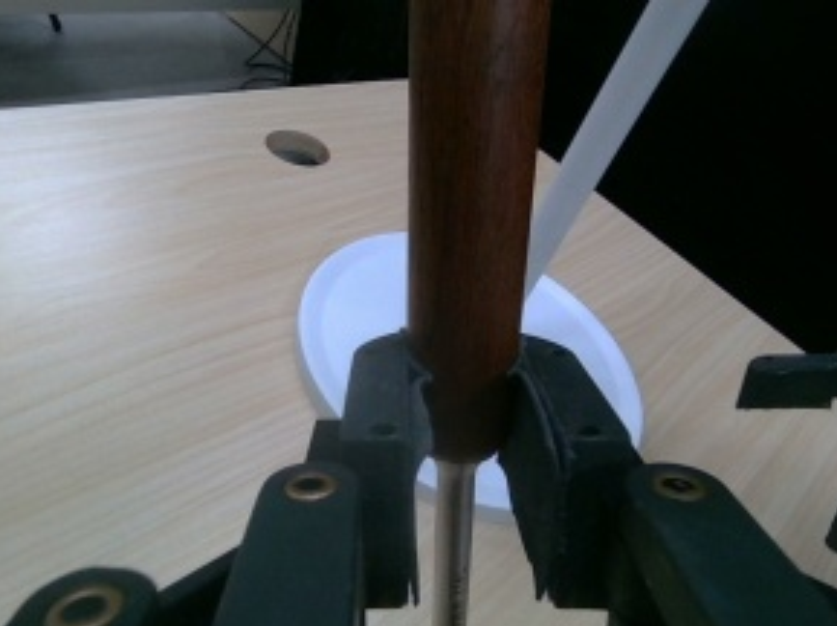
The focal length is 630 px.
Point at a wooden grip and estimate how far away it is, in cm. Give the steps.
Position in the image: (479, 218)
Endpoints: (409, 231), (528, 231)
Apparent size = 528 − 409 = 119 px
True size ≈ 1.7 cm
Depth = focal length × true size ÷ apparent size = 630 × 1.7 ÷ 119 = 9.0 cm
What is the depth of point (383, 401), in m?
0.09
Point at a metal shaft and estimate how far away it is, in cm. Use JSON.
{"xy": [453, 578], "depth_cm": 11.5}
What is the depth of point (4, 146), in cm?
37.6
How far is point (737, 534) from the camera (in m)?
0.06
